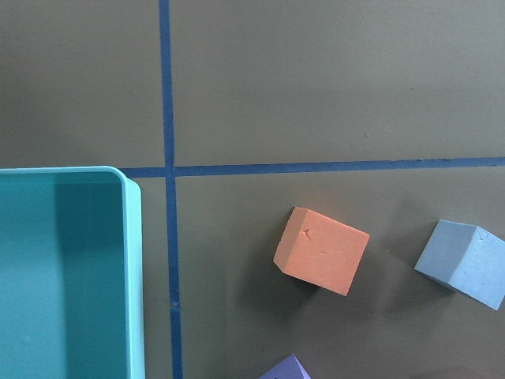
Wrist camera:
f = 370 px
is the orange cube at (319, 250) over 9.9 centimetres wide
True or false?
false
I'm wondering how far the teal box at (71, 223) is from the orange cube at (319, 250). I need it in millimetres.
About 237 millimetres, straight-line.
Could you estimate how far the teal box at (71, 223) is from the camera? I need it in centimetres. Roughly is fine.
Depth: 35 centimetres.
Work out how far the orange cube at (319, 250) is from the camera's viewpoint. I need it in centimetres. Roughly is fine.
About 33 centimetres from the camera.
